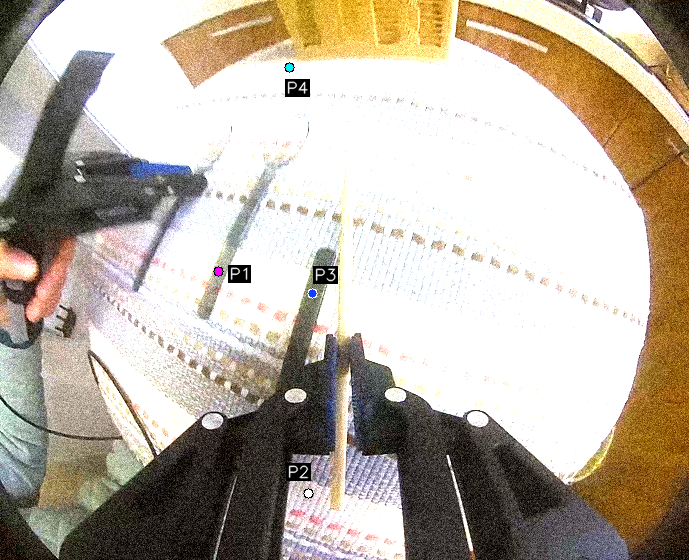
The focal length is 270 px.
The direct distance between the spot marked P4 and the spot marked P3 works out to 27.1 cm.
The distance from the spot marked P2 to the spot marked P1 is 16.2 cm.
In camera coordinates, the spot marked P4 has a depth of 23.2 cm.
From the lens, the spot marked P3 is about 15.8 cm away.
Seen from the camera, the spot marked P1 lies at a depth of 17.2 cm.
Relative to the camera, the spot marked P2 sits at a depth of 12.7 cm.
